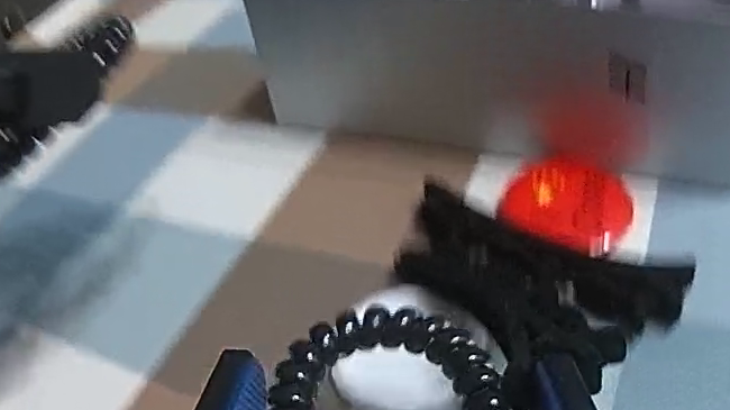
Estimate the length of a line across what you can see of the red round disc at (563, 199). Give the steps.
True span: about 4.1 cm
Opposite edges: (512, 179), (629, 226)
Span in the image = sqrt((629 - 512)^2 + (226 - 179)^2) = 126 px
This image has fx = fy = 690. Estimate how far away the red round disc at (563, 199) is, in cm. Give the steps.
Depth = focal length * true span / span in the image = 690 * 4.1 / 126 = 22.5 cm
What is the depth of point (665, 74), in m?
0.197
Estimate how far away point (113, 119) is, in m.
0.314
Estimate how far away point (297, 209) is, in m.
0.241
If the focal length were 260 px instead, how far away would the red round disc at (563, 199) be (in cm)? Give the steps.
Depth = focal length * true span / span in the image = 260 * 4.1 / 126 = 8.5 cm
